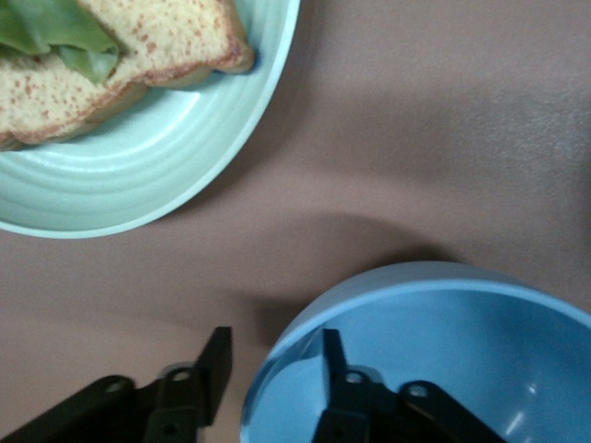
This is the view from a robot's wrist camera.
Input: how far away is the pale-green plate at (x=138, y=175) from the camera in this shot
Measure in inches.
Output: 6 inches
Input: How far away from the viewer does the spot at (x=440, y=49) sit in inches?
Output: 5 inches
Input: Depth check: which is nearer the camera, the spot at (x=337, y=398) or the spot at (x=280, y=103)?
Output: the spot at (x=337, y=398)
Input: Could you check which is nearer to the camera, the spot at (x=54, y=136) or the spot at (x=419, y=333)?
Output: the spot at (x=54, y=136)
